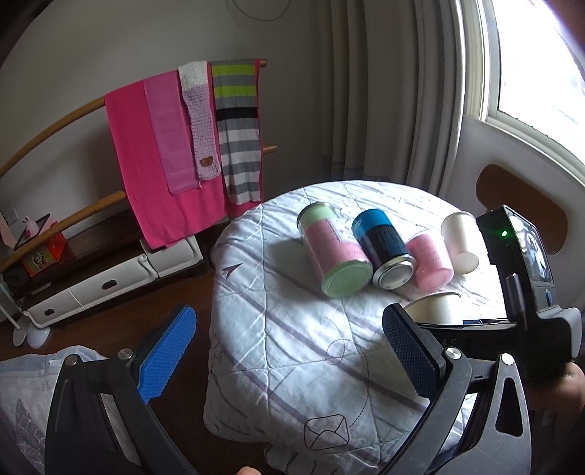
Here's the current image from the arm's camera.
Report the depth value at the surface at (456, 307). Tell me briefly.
I'd say 17.0 centimeters.
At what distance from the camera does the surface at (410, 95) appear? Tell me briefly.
The surface at (410, 95) sits about 69.9 centimeters away.
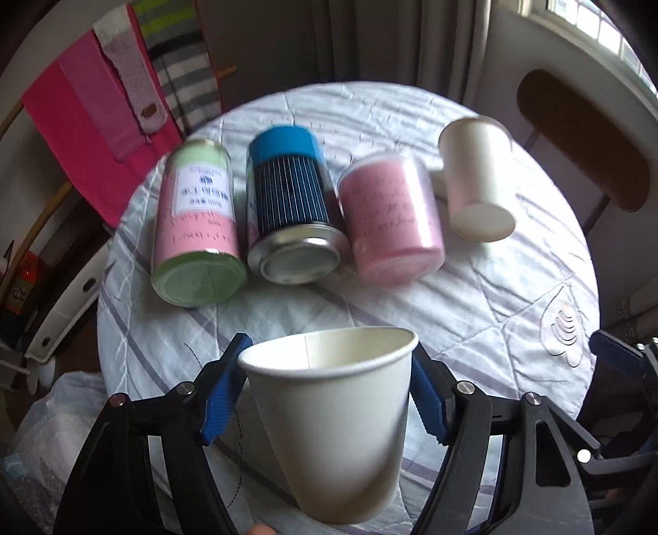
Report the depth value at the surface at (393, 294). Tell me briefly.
I'd say 16.7 centimeters.
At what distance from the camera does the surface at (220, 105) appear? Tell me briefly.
The surface at (220, 105) sits about 77.7 centimeters away.
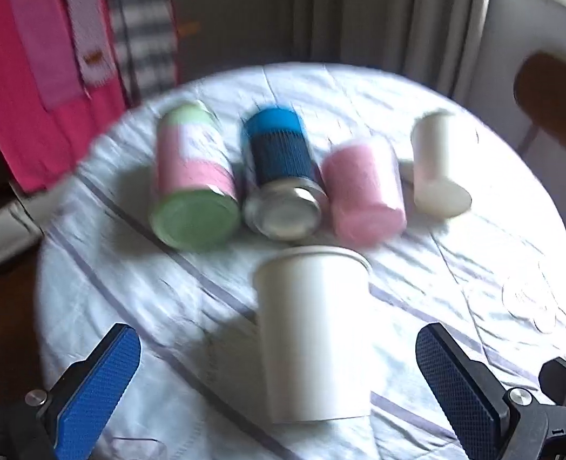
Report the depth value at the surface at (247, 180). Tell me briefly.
I'd say 25.3 centimeters.
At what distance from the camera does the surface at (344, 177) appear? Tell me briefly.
The surface at (344, 177) sits about 24.6 centimeters away.
